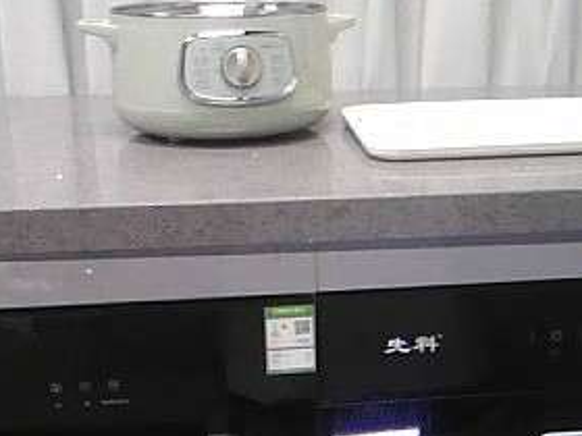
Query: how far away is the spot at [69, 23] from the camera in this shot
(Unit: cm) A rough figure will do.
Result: 147 cm
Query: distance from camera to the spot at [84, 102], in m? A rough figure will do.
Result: 1.38 m
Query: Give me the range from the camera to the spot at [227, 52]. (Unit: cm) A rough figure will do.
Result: 105 cm
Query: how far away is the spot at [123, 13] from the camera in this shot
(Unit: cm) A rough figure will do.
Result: 114 cm
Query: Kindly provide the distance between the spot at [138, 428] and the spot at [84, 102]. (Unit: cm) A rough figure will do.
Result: 59 cm
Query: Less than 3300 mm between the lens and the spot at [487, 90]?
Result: Yes
